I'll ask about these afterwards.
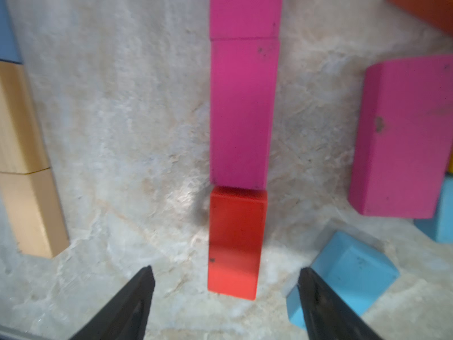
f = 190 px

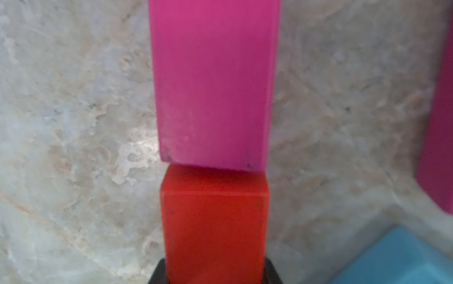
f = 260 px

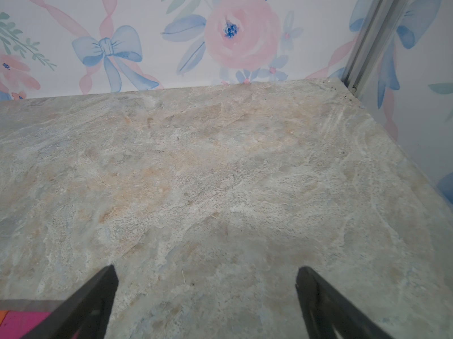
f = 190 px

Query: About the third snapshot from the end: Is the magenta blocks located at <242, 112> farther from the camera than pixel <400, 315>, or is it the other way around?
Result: The farther one is pixel <400, 315>.
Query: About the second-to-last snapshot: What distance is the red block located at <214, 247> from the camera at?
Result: Roughly 76 mm from the viewpoint.
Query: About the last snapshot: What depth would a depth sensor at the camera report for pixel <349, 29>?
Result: I'd estimate 367 mm.
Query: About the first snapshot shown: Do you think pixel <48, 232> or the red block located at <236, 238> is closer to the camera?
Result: It looks like the red block located at <236, 238> is nearer.
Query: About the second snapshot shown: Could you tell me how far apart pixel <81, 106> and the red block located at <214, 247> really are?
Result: About 60 mm.
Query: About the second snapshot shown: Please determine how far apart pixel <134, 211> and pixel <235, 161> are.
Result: Close to 52 mm.
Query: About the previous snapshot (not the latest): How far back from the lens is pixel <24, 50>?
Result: I'd say 79 mm.
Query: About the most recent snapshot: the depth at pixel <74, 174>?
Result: The depth is 262 mm.
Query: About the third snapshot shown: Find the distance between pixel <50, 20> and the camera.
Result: It's 331 mm away.
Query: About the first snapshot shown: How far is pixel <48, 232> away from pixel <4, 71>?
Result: Around 96 mm, point to point.
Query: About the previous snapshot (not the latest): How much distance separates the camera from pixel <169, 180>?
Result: 73 mm, roughly.
